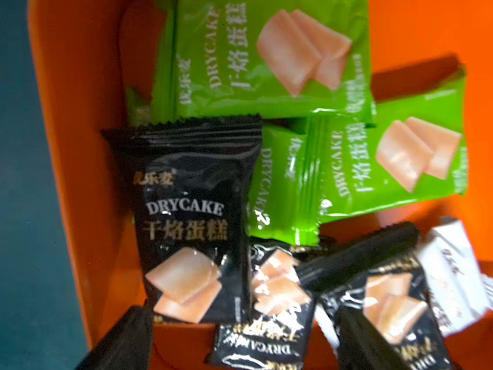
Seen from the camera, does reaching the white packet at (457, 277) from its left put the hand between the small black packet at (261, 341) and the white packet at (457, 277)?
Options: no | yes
yes
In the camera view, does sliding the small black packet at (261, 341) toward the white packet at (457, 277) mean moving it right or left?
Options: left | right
right
